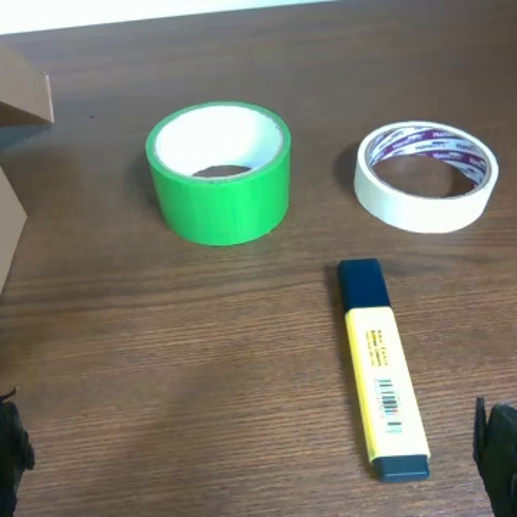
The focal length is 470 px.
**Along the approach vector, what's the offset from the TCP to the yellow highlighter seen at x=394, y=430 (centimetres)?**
Around 8.1 cm to go.

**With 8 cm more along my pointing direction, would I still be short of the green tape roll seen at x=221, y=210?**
Yes

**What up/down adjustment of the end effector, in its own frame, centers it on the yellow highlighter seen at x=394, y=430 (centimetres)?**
The up/down move of the end effector in its own frame that lines it up with the yellow highlighter seen at x=394, y=430 is 8.1 cm down.

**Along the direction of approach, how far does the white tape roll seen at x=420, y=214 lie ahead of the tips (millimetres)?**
The white tape roll seen at x=420, y=214 is 205 mm ahead.

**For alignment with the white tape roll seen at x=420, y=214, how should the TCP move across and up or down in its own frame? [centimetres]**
Aligning the claw with the white tape roll seen at x=420, y=214 in the gripper's frame takes 10.2 cm right and 2.6 cm down.

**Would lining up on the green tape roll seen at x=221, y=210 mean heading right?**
No

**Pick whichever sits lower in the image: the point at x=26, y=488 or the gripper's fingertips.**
In the image, the point at x=26, y=488 appears lower than the gripper's fingertips.

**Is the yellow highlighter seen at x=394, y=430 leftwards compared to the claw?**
No

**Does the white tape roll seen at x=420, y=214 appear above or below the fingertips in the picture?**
The white tape roll seen at x=420, y=214 appears above the fingertips in the picture.

